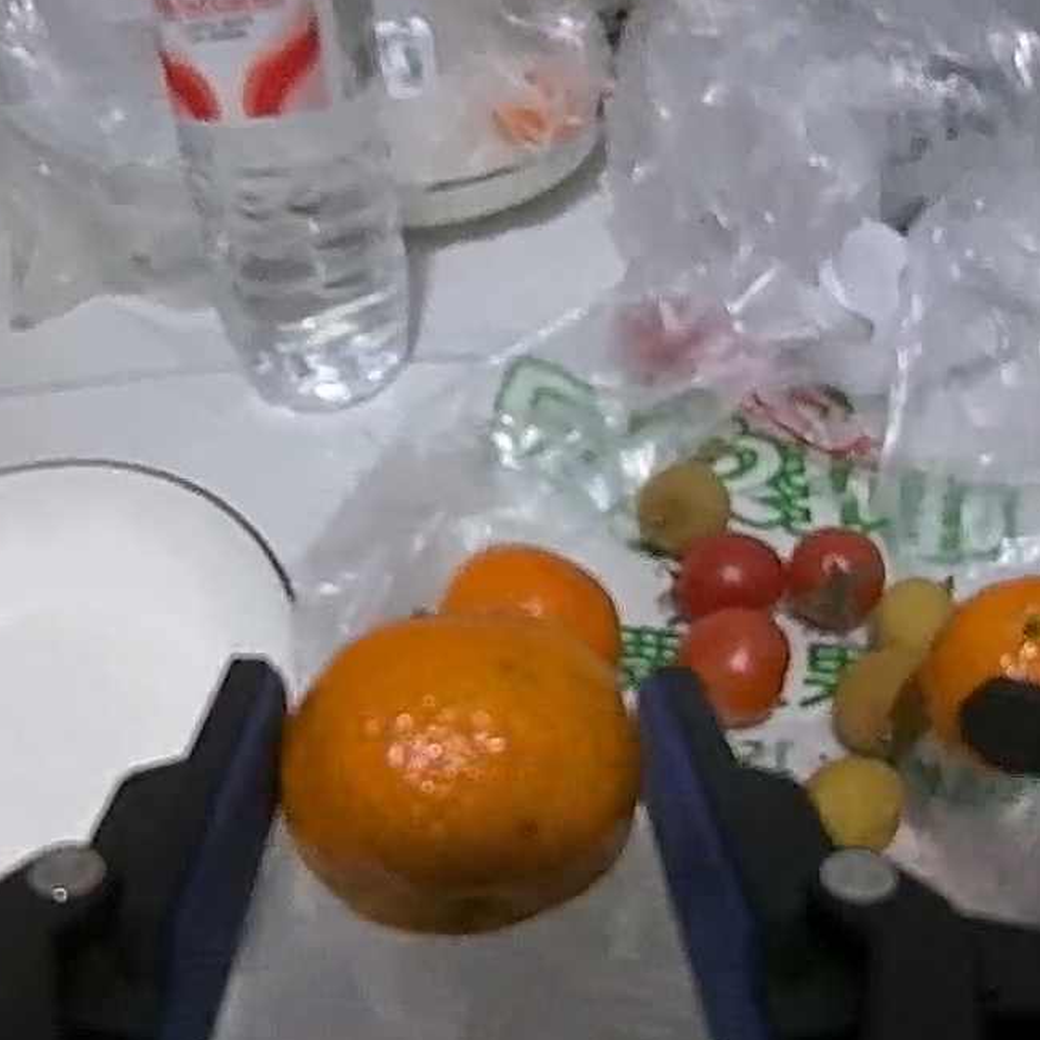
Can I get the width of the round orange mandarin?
4.2 cm.

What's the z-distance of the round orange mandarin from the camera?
9.9 cm.

